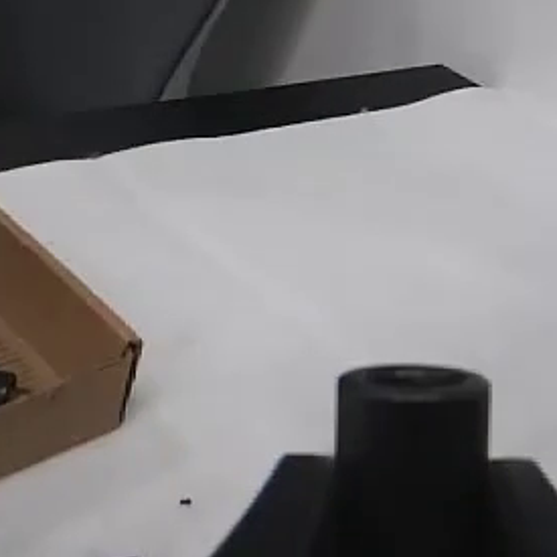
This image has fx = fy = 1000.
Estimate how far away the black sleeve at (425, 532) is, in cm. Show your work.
Real size ≈ 1.5 cm
Edges: (333, 532), (487, 532)
Apparent size = 487 − 333 = 154 px
Depth = focal length × real size / apparent size = 1000 × 1.5 / 154 = 9.7 cm
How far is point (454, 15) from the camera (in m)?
0.872
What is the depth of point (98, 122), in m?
0.612
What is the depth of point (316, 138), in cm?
66.4
